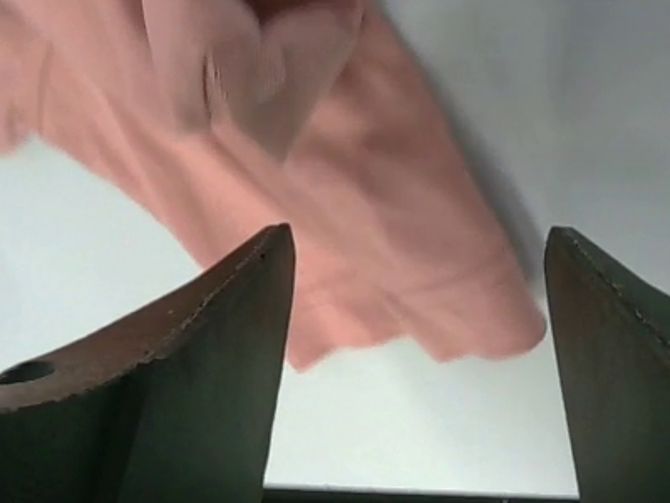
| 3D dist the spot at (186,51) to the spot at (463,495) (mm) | 182 |
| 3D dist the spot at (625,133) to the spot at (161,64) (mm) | 121 |
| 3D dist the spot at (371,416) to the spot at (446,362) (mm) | 44 |
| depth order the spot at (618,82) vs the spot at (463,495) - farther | spot at (463,495) |
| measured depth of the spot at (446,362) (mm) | 217 |
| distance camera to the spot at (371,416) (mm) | 245 |
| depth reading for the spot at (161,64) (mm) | 174 |
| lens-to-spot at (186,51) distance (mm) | 168 |
